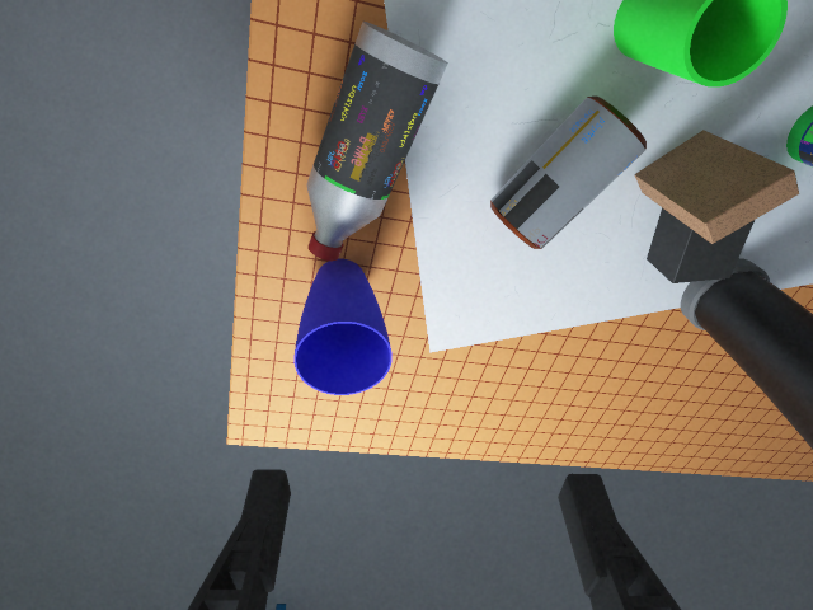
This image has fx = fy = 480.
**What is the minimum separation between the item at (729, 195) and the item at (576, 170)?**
Roughly 4 centimeters.

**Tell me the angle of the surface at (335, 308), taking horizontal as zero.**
Roughly 87 deg.

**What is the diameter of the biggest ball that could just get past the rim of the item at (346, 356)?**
Roughly 8 centimeters.

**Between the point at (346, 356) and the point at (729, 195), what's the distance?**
Roughly 35 centimeters.

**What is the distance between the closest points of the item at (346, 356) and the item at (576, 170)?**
Roughly 13 centimeters.

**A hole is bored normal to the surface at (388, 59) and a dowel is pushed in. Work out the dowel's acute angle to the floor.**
Roughly 68 deg.

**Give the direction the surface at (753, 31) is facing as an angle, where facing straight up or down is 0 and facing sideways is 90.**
Roughly 89 deg.

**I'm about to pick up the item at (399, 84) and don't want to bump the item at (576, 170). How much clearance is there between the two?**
Roughly 9 centimeters.

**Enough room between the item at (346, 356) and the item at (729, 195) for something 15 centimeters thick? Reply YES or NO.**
YES.

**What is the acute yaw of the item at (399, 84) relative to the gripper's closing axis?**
Roughly 67 deg.

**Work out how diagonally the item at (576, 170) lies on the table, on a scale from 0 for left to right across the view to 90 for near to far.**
Roughly 50 deg.

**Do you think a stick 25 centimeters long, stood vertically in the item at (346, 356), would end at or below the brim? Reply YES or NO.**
NO.

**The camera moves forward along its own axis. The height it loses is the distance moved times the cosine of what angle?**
Roughly 36 deg.

